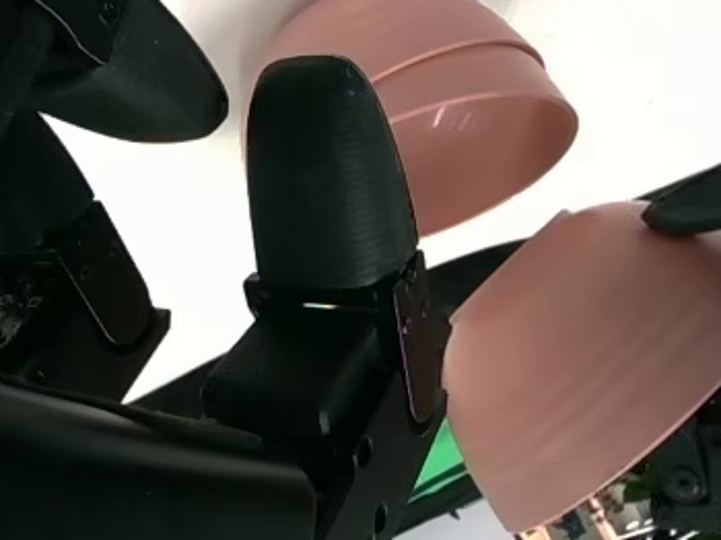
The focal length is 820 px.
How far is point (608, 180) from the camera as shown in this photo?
66.7 centimetres

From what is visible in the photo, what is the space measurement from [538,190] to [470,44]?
349 millimetres

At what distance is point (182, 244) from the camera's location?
0.418 m

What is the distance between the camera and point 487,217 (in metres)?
0.606

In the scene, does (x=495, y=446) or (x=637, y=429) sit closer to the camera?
(x=637, y=429)

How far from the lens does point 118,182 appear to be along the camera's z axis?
342mm

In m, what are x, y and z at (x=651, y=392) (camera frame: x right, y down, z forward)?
(0.081, 0.034, 0.230)

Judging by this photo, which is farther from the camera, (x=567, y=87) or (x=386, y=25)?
(x=567, y=87)

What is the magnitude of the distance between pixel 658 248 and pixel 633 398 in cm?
4.6

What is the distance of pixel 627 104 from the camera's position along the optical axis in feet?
1.766

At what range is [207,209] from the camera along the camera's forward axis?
398mm

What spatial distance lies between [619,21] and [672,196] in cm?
22.2

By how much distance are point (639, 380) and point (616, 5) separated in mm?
253

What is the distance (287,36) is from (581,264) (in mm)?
134

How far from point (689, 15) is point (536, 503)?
13.30 inches

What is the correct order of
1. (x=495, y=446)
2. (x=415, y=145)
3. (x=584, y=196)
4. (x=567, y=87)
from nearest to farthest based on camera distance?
1. (x=495, y=446)
2. (x=415, y=145)
3. (x=567, y=87)
4. (x=584, y=196)

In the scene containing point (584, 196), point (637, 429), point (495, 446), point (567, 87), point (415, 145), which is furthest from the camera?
point (584, 196)

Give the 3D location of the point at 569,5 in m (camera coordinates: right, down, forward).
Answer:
(0.101, -0.128, 0.393)

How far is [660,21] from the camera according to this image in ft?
1.493

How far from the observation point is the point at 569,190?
2.095 ft

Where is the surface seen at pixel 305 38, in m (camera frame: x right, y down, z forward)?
(-0.019, -0.082, 0.285)

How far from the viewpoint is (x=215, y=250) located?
44.1cm

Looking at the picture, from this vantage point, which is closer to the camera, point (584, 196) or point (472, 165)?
point (472, 165)
